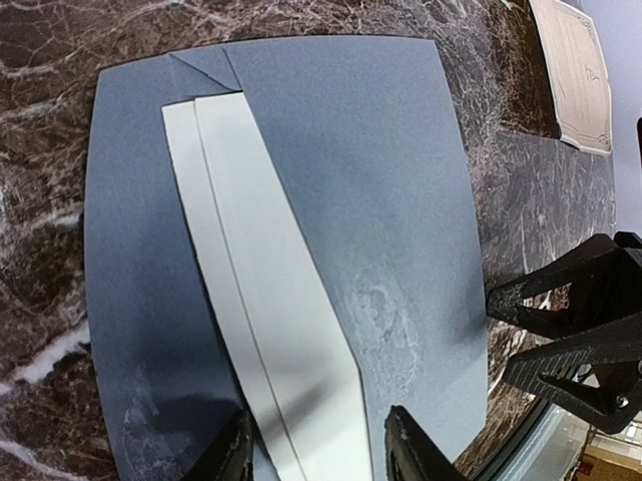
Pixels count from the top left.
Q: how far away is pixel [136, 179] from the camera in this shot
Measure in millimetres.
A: Approximately 74 millimetres.
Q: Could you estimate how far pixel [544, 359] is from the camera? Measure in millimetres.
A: Approximately 108 millimetres.
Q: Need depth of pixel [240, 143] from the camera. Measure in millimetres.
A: Approximately 87 millimetres.
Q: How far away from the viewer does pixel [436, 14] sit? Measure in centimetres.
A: Approximately 13.3 centimetres.
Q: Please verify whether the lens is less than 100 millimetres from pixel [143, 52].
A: Yes.
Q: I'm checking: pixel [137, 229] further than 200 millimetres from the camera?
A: No.
